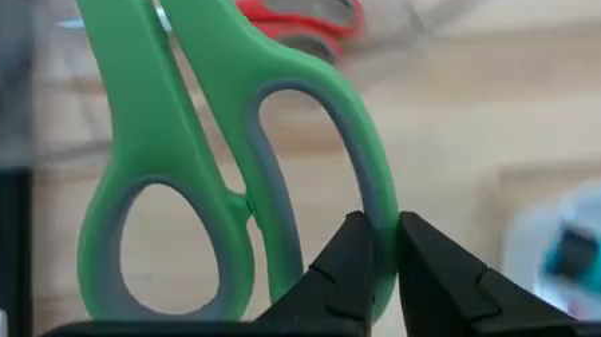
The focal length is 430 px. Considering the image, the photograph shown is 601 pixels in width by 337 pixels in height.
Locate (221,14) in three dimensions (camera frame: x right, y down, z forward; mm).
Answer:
(-16, -33, 93)

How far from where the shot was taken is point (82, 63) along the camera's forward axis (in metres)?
0.295

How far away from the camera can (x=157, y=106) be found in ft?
0.322

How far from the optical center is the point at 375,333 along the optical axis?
0.266 metres

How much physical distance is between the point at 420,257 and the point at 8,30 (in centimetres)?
31.8

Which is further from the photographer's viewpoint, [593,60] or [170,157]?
[593,60]

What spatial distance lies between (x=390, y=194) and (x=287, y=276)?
32mm

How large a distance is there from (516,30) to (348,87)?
0.250 meters

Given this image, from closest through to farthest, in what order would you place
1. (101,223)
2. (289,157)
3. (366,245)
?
(366,245) < (101,223) < (289,157)

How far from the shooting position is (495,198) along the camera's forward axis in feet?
0.899

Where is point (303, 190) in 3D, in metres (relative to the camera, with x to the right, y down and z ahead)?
(0.002, 0.014, 0.280)

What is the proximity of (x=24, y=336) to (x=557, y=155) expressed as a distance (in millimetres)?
346

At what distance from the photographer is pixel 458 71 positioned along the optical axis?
286 mm

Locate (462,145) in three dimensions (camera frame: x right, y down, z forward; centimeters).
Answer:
(10.8, -1.6, 28.0)

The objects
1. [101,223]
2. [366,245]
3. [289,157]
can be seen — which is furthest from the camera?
[289,157]

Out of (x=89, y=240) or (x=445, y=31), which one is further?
(x=445, y=31)

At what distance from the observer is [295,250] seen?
109 millimetres

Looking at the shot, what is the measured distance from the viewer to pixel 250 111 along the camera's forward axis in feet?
0.326

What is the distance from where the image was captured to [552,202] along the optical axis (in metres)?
0.271

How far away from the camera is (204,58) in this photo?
0.097 metres

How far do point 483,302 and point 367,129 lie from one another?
4.9 cm

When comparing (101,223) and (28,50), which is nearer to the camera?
(101,223)

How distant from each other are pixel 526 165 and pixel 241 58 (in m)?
0.245
